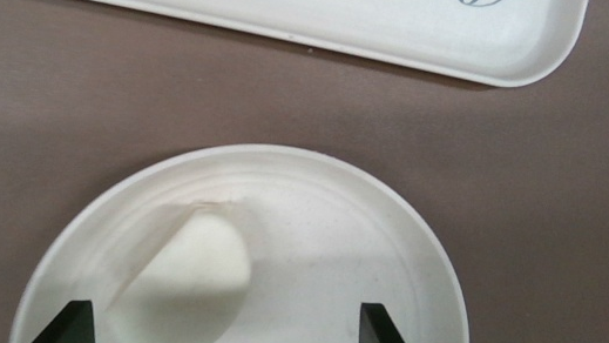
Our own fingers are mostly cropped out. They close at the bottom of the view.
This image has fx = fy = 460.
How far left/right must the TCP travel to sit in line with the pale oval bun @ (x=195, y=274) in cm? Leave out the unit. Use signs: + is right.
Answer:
-1.4
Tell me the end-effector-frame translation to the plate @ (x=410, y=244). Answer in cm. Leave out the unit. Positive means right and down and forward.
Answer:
+7.8, -2.1, +3.5
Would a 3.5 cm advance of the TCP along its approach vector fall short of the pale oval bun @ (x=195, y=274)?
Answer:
No.
